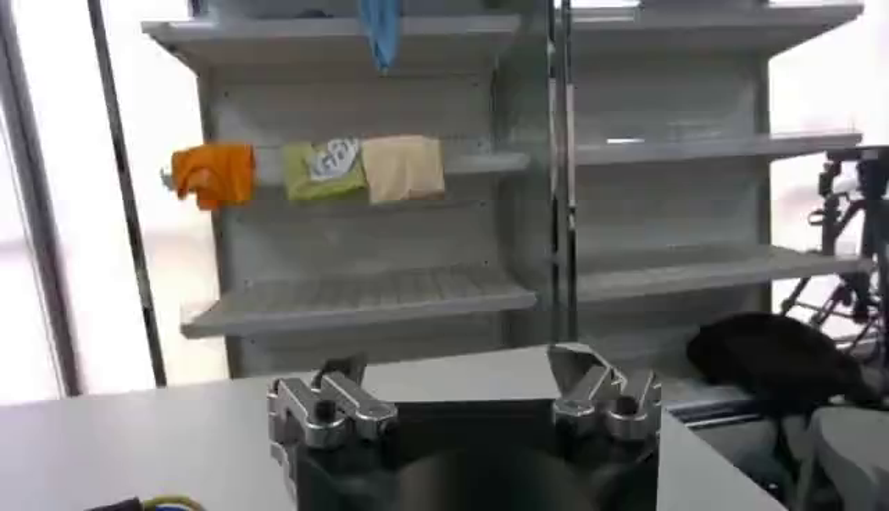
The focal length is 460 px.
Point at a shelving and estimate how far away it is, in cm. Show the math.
Location: (267, 307)
Edge pixels: (202, 313), (518, 285)
Size in pixels = sqrt((518 - 202)^2 + (313 - 285)^2) = 317 px
Actual size ≈ 87.2 cm
Distance = focal length * actual size / size in pixels = 460 * 87.2 / 317 = 126.5 cm
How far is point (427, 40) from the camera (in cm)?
119.5
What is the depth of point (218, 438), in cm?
49.1
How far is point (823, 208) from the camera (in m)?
1.69
